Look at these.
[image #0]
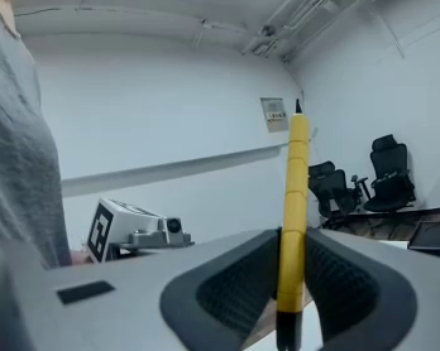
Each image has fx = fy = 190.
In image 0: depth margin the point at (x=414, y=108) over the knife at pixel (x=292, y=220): 117 cm.
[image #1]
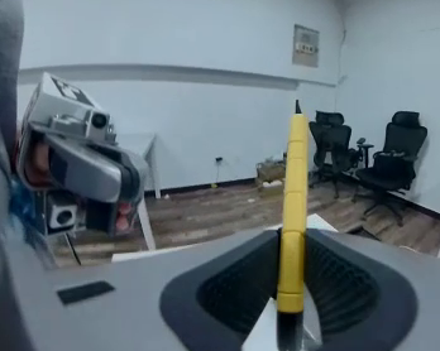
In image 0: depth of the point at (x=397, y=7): 98 cm.
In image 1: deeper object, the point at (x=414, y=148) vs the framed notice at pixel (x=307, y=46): The framed notice at pixel (x=307, y=46).
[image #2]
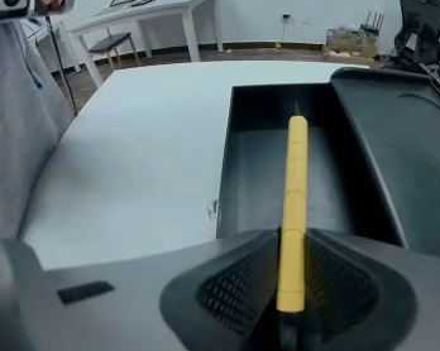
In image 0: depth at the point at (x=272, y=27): 185 cm.
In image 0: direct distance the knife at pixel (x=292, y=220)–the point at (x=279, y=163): 262 cm.
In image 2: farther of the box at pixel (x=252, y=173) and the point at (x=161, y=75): The point at (x=161, y=75).
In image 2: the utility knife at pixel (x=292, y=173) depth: 11 cm.
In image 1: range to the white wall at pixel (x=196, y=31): 166 cm.
